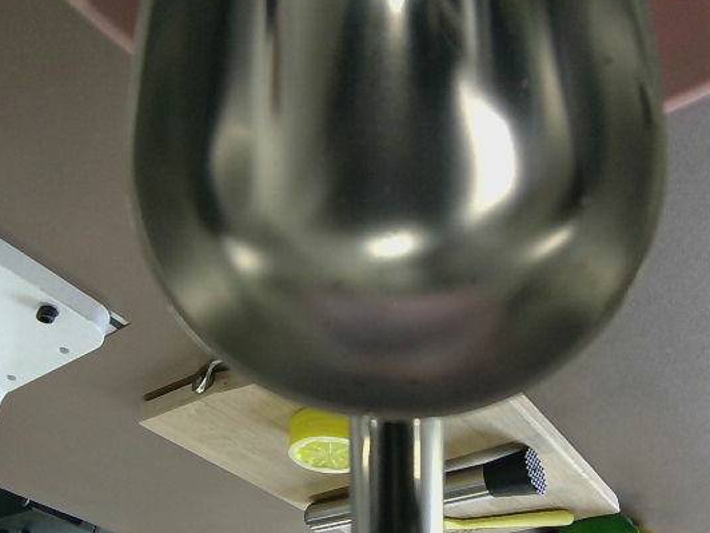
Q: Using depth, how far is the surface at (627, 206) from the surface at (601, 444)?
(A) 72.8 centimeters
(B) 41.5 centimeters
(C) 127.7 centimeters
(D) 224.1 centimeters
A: B
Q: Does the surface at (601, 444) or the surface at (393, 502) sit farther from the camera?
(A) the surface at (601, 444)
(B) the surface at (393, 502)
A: A
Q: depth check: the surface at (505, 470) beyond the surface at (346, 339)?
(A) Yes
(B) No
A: A
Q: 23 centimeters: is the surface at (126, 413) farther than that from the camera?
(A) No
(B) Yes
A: B
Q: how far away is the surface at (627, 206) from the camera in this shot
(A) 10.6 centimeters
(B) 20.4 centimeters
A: A
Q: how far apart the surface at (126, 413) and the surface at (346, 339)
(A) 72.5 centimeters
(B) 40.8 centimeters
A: B
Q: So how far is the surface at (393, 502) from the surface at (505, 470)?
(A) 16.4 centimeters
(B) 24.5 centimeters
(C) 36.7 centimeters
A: C
